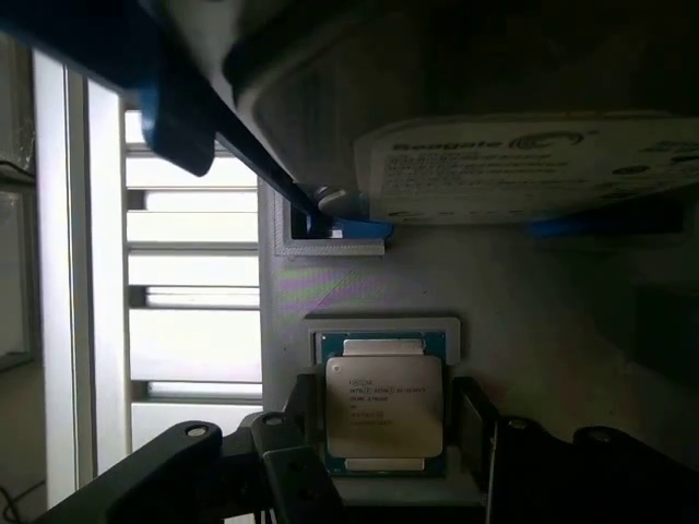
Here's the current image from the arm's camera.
Not the pixel distance, the real one: how far is the surface at 51,295 from the surface at 38,503? Roughly is fine.
1.25 m.
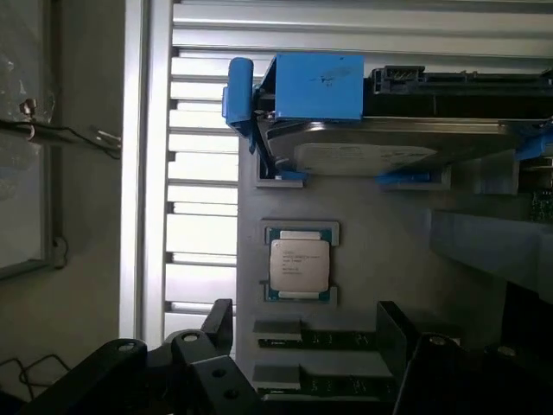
Not the pixel distance, the real one: how far is the surface at 455,135 from the surface at 65,201? Roughly is fine.
1.25 m.
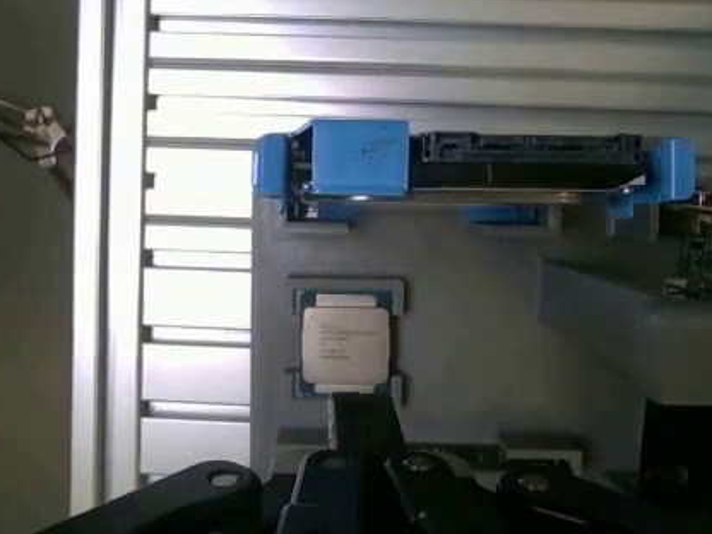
Not the pixel distance, the real one: how far is the surface at 557,367 from the surface at 173,175? Roughly is fine.
0.22 m.
